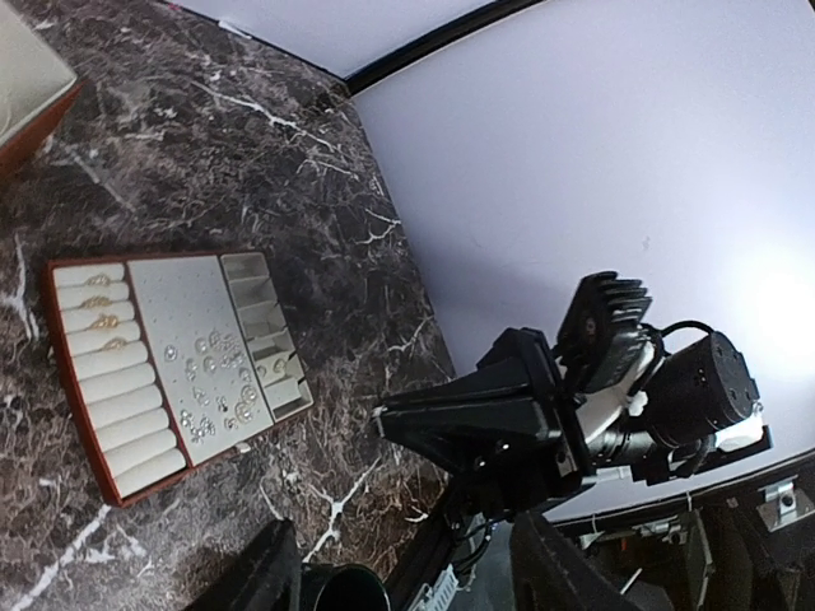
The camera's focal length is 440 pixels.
### How far should the hand move laterally to line up with the jewelry box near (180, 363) (centimeters)?
left: 15.5

### Tell me the along-axis distance from the gripper's tips to the jewelry box. (in centimeters) Leave out the unit.
17.5

